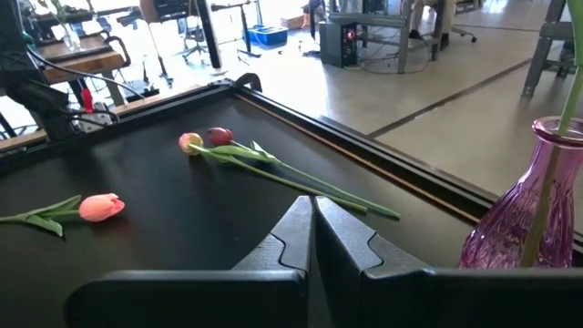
The green tulip stem @ column 531, row 247 and the pink tulip @ column 100, row 206: which is further from the camera? Return JSON.
=> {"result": "pink tulip"}
Between the vase @ column 495, row 241 and the green leaf @ column 33, row 220, what's closest to the camera? Return JSON.
=> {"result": "vase"}
I'd like to know the width of the pink tulip @ column 100, row 206. Give it in centimetres. Return JSON.
=> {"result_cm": 3.0}
how far the pink tulip @ column 100, row 206 from the vase @ column 495, row 241
Give it in centimetres. Return JSON.
=> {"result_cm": 41.0}
